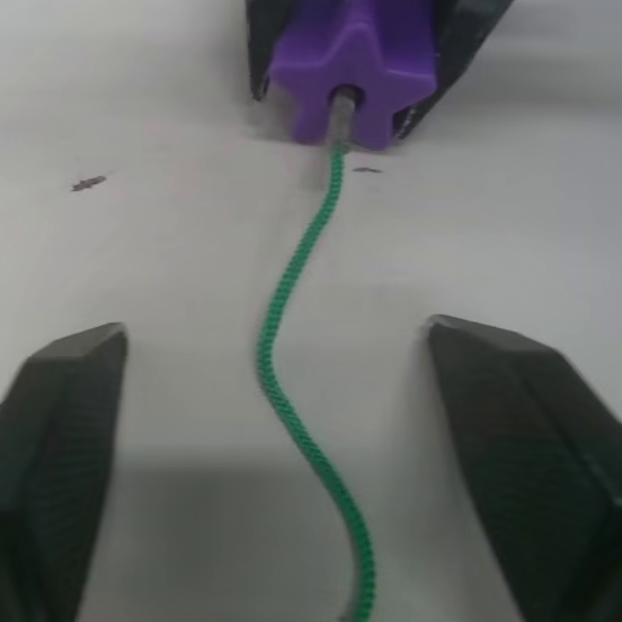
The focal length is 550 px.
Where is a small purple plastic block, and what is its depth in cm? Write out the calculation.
Position in the image: (366, 39)
Endpoints: (274, 53), (434, 53)
Apparent span = 434 − 274 = 160 px
Physical span ≈ 3.2 cm
Depth = focal length × physical span ÷ apparent span = 550 × 3.2 ÷ 160 = 11.0 cm
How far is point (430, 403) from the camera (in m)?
0.102
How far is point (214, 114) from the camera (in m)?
0.137
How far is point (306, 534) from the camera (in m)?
0.091
